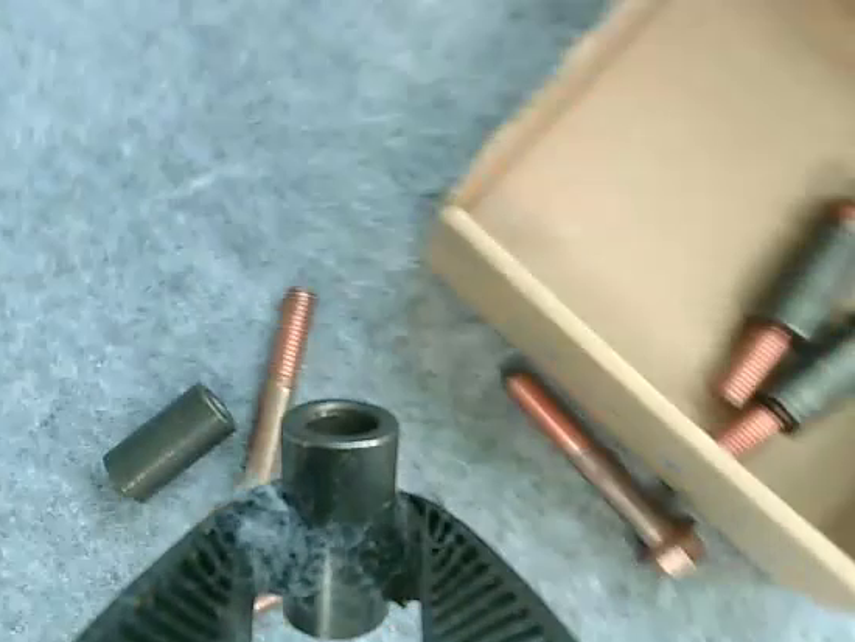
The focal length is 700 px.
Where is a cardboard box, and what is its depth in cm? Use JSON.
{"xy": [617, 224], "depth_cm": 21.4}
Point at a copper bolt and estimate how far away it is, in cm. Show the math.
Pixel: (673, 544)
Opposite edges: (507, 392), (696, 566)
Size in the image = √((696 - 507)² + (566 - 392)²) = 257 px
Real size ≈ 7.2 cm
Depth = focal length · real size / size in the image = 700 · 7.2 / 257 = 19.6 cm
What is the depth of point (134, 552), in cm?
20.7
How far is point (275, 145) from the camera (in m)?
0.212
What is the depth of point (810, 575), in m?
0.179
